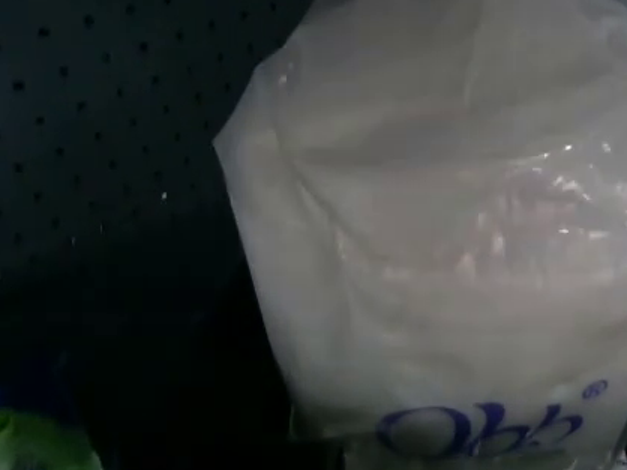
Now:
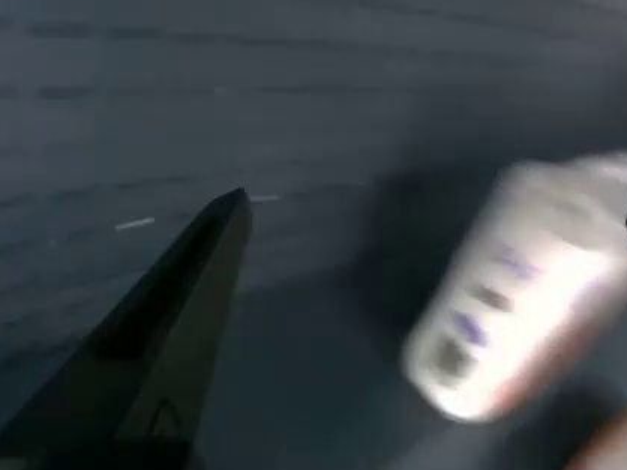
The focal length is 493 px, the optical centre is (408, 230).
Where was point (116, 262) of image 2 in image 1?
[116, 196]
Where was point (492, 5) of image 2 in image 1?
out of view
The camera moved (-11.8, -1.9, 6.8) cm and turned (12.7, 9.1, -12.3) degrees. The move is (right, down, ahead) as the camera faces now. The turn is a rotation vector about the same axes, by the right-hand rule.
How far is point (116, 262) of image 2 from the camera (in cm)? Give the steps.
Same point in image 1: (116, 196)
Lens distortion: small
With the camera's turn undone = (116, 196) rotated by (-12.7, -9.1, 12.3) degrees = (5, 230)
Shift in x = 5 - 116 = -111 px
Pixels from centre = 5 - 408 = -403 px
Depth = (focal length * move right - pixels from centre * move ahead) / shift = (493 * (-11.8) - (-403) * 6.8) / (-111) = (-5817.4 - (-2740.4)) / (-111) = -3077 / (-111) = 27.7 cm
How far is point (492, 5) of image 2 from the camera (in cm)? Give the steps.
Same point in image 1: out of view, so can't triangulate
Depth: about 35.0 cm
